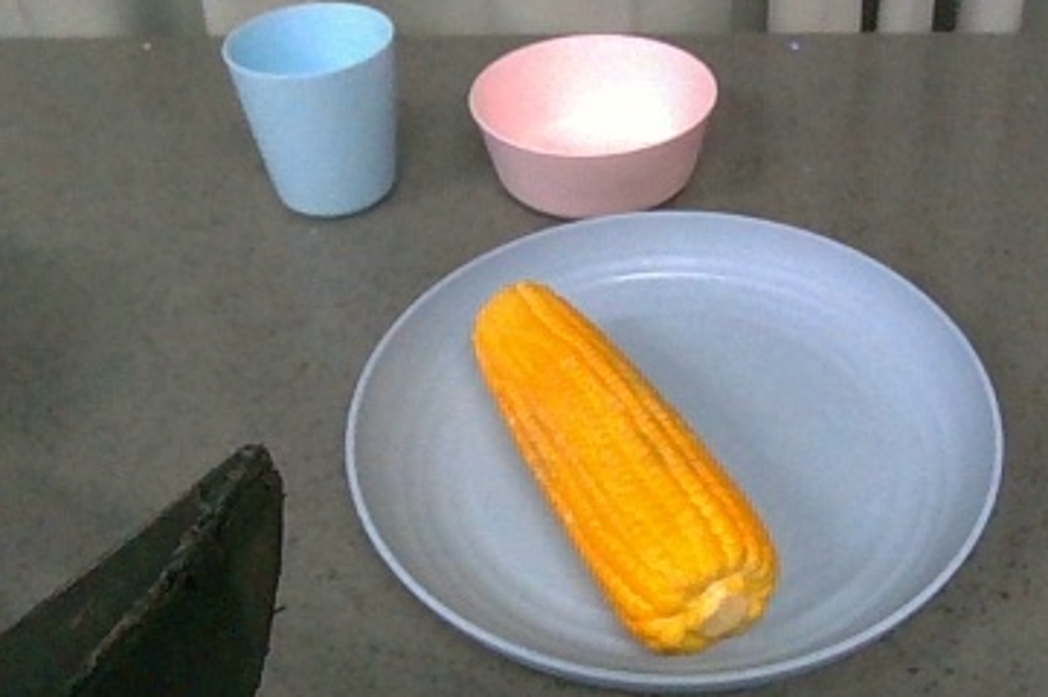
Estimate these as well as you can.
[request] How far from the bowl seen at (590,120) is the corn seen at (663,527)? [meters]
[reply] A straight line from the corn seen at (663,527) to the bowl seen at (590,120) would be 0.312 m long.
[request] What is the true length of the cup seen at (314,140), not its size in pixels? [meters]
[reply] The longest side of the cup seen at (314,140) is approximately 0.105 m.
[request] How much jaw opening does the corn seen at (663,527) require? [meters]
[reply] For the corn seen at (663,527), the width is 0.048 m.
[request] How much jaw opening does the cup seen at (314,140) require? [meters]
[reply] The real-world width of the cup seen at (314,140) is close to 0.067 m.
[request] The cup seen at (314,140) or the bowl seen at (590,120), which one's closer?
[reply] Looking at the bowl seen at (590,120) and the cup seen at (314,140), the camera sits closer to the cup.
